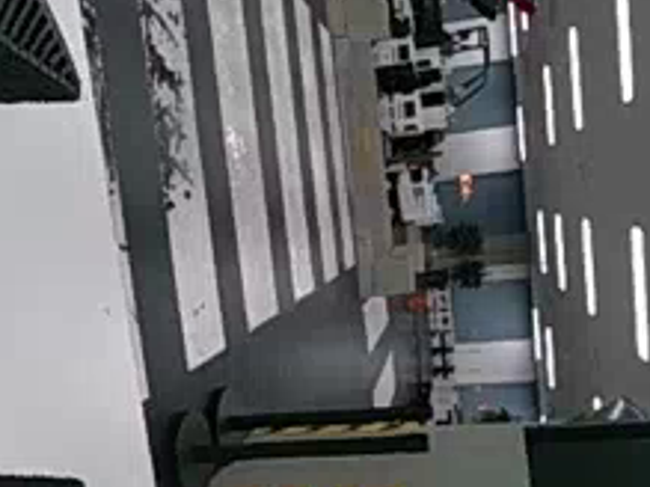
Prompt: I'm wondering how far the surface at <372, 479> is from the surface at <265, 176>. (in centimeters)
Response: I get 191.2 centimeters.

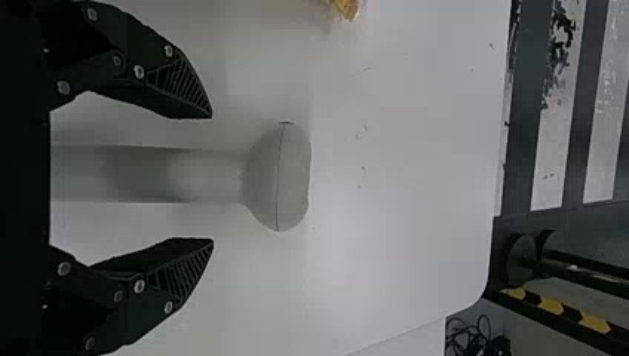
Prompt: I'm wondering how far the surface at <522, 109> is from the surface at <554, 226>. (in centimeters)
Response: I get 91.2 centimeters.

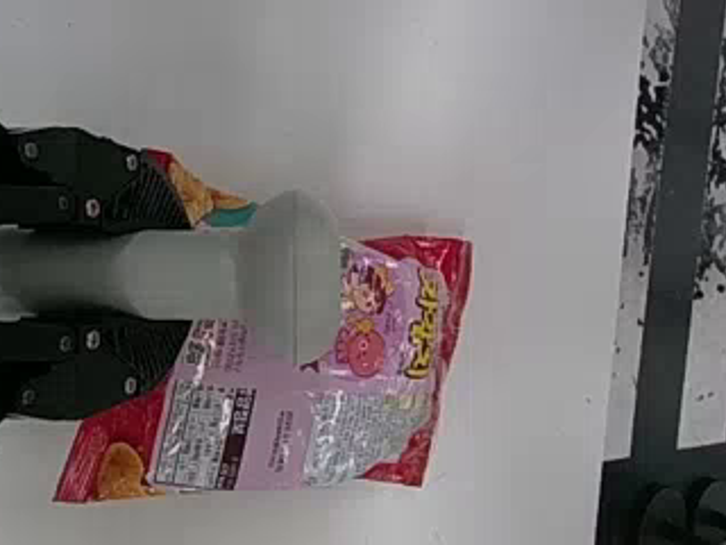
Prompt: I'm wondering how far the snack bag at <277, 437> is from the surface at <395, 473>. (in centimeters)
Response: I get 12.5 centimeters.

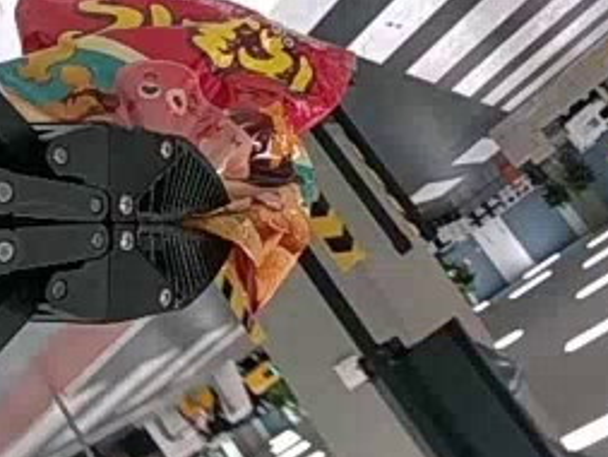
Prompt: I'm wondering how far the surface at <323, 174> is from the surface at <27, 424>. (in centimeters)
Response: I get 415.3 centimeters.

